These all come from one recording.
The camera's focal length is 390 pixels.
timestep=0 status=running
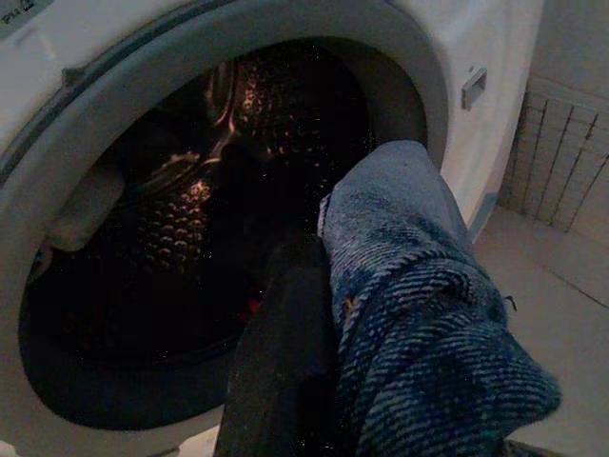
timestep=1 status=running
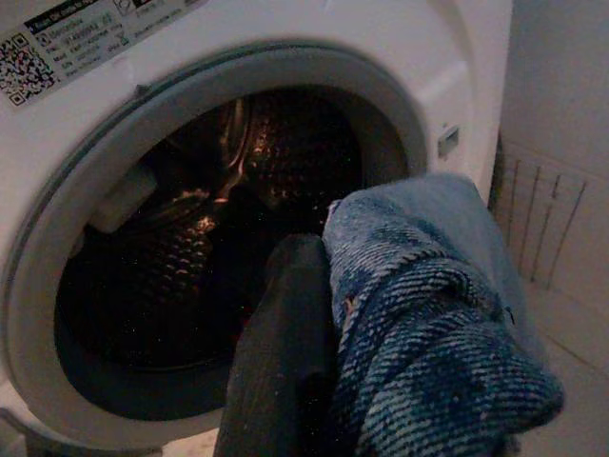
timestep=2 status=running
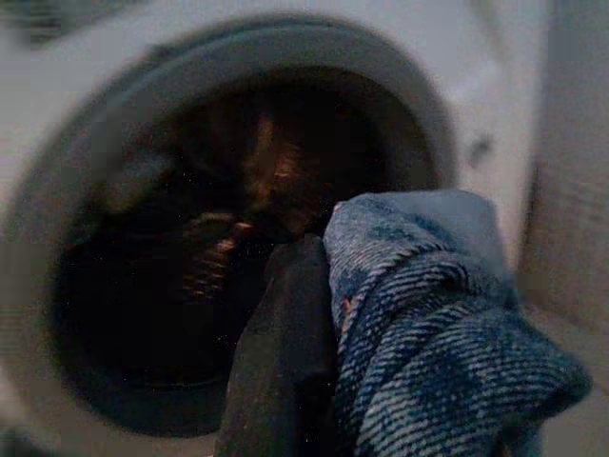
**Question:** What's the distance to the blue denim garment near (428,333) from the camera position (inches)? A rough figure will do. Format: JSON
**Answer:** {"answer_in": 2}

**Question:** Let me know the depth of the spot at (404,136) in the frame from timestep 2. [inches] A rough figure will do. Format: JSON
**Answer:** {"answer_in": 13}

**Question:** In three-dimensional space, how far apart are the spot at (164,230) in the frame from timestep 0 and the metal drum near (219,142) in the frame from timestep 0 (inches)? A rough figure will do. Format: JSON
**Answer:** {"answer_in": 7}

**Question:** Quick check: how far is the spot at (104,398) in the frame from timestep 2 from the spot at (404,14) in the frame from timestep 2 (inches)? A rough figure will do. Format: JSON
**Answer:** {"answer_in": 13}

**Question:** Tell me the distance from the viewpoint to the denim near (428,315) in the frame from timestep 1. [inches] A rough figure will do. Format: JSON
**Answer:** {"answer_in": 2}

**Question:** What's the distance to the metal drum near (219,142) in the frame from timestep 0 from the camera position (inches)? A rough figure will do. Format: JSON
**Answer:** {"answer_in": 28}

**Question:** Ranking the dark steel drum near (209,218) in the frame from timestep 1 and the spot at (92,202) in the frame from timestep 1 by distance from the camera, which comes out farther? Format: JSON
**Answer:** {"answer": "dark steel drum near (209,218) in the frame from timestep 1"}

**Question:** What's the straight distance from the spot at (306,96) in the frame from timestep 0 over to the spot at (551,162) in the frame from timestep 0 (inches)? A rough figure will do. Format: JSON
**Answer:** {"answer_in": 14}

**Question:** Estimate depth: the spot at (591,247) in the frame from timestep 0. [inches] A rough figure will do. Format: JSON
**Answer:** {"answer_in": 25}

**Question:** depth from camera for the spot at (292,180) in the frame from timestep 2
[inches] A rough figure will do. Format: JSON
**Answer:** {"answer_in": 29}

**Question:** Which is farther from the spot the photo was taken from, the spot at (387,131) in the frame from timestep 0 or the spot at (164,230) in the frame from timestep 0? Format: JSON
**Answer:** {"answer": "spot at (164,230) in the frame from timestep 0"}

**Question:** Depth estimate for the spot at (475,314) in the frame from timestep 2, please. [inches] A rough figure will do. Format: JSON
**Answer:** {"answer_in": 2}

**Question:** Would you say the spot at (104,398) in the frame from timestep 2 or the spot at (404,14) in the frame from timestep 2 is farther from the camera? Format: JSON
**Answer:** {"answer": "spot at (104,398) in the frame from timestep 2"}

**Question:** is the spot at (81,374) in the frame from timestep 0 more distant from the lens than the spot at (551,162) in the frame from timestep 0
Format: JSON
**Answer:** {"answer": false}

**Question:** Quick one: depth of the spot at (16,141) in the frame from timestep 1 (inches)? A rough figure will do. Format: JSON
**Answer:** {"answer_in": 6}

